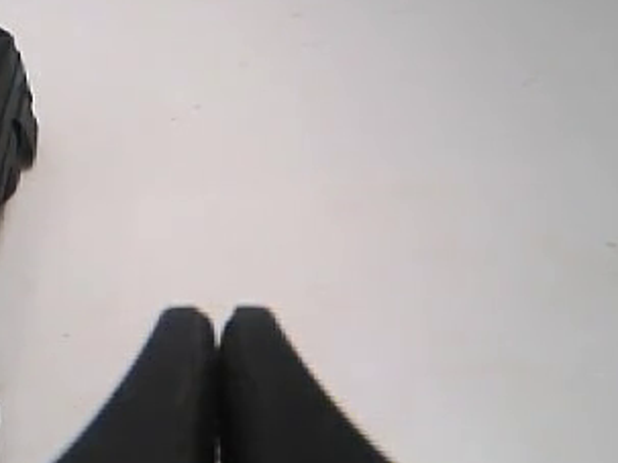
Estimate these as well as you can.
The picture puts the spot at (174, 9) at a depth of 63 cm.
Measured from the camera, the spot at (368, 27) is 59 cm away.
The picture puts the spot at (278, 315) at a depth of 40 cm.
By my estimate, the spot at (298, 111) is 52 cm from the camera.
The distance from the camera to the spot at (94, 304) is 41 cm.
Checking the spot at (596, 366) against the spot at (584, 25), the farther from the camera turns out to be the spot at (584, 25).
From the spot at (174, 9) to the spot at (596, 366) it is 37 cm.
